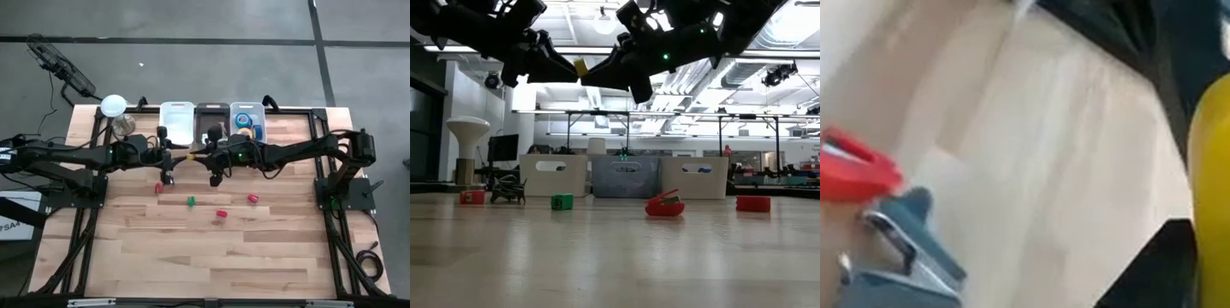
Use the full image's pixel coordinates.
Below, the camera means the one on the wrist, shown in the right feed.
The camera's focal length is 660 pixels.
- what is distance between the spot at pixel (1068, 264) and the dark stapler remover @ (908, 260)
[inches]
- Roughly 3.6 in.
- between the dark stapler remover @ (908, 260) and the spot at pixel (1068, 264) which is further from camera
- The spot at pixel (1068, 264).
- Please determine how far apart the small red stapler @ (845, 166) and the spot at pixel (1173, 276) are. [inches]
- Roughly 9.4 in.
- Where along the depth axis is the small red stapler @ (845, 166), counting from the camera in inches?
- Roughly 11.9 in.
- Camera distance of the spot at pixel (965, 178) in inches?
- Roughly 13.9 in.
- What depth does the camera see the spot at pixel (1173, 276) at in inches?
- Roughly 3.2 in.
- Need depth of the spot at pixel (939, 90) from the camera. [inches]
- Roughly 15.0 in.
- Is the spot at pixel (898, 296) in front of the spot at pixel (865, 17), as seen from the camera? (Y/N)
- Y.
